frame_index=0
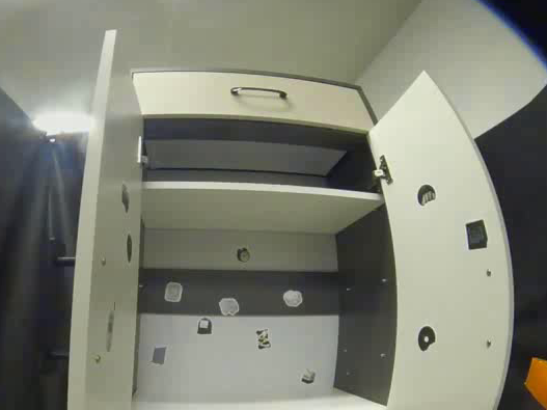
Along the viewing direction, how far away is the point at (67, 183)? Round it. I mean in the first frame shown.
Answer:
105 cm
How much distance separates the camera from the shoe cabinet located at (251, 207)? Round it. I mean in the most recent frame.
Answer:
65 cm
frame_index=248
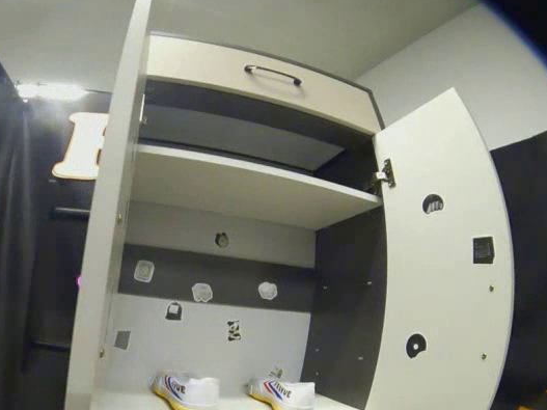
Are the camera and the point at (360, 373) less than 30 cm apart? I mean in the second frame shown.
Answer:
no
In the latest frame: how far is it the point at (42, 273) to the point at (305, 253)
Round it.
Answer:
74 cm
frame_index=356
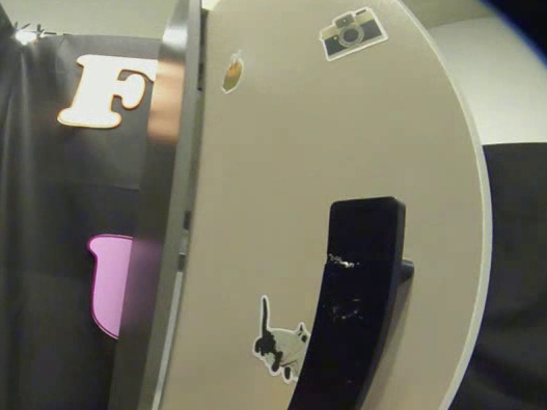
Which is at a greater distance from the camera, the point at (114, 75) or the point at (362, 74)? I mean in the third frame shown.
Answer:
the point at (114, 75)
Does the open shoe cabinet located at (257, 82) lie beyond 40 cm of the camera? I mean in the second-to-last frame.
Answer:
yes
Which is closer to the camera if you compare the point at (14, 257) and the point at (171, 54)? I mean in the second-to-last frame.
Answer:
the point at (171, 54)
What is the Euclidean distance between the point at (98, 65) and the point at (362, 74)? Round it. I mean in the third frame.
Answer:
94 cm
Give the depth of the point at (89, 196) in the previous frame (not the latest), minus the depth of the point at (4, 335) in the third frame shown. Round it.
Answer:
33 cm
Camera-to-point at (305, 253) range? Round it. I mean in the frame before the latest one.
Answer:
81 cm
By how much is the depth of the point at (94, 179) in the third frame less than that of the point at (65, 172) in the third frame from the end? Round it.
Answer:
31 cm
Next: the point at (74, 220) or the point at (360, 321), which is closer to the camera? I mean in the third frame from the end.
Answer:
the point at (360, 321)
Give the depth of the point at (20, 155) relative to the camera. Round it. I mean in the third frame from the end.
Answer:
88 cm
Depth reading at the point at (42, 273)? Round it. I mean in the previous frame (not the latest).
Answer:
75 cm
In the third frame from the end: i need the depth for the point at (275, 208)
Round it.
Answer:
66 cm
